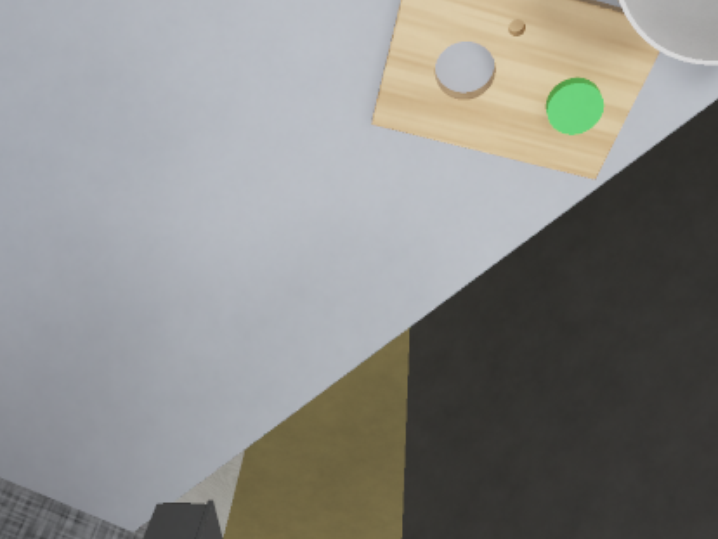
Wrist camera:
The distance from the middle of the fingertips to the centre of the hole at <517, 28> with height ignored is 3 cm.
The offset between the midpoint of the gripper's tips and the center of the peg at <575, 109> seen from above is 7 cm.
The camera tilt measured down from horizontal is 50 deg.
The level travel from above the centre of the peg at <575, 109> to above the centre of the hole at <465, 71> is 6 cm.
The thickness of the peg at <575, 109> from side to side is 3 cm.
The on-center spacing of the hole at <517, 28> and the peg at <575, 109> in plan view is 5 cm.
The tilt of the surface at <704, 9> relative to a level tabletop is 86 deg.
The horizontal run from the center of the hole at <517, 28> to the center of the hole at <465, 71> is 3 cm.
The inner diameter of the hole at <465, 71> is 3 cm.
